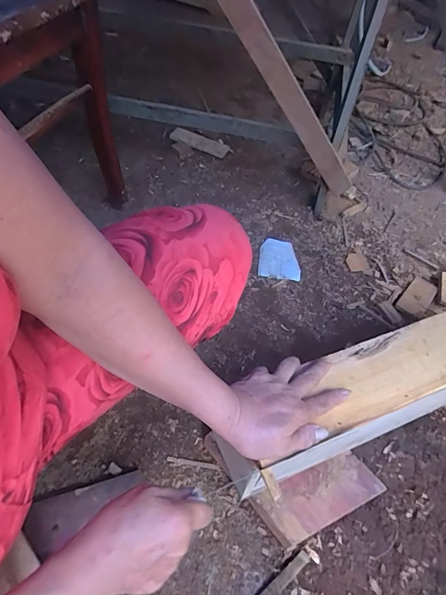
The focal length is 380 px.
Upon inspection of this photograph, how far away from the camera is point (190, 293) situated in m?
0.364

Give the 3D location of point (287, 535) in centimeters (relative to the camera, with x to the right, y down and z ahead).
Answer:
(8.5, 31.1, 49.2)

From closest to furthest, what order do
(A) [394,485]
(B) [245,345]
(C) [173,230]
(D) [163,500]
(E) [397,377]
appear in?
1. (D) [163,500]
2. (C) [173,230]
3. (E) [397,377]
4. (A) [394,485]
5. (B) [245,345]

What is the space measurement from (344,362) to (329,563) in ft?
0.945

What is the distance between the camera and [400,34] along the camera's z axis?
6.314ft

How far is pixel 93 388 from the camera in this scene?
36.9 centimetres

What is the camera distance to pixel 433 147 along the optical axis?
1.229 metres

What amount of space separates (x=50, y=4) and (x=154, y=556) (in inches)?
25.63

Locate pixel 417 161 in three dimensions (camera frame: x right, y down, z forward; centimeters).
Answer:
(61.2, -42.9, 118.4)

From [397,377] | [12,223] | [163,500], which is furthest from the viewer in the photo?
[397,377]

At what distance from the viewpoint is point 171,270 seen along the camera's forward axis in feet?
1.158

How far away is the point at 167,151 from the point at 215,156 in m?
0.138

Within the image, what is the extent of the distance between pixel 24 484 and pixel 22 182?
0.757 feet

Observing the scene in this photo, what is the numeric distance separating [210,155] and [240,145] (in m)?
0.123

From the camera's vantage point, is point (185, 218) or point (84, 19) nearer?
point (185, 218)

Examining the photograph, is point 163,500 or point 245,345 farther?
point 245,345

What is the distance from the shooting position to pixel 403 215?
100.5cm

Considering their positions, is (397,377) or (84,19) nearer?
(397,377)

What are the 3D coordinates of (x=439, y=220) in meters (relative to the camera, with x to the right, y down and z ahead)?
(0.580, -0.206, 1.003)

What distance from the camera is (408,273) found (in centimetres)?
86.8

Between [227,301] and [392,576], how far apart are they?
0.451 m

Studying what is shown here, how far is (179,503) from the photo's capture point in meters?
0.327

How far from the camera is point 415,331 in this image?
504 mm
